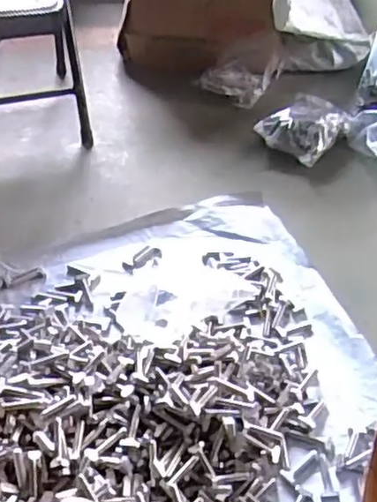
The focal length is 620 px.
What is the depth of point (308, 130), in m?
1.193
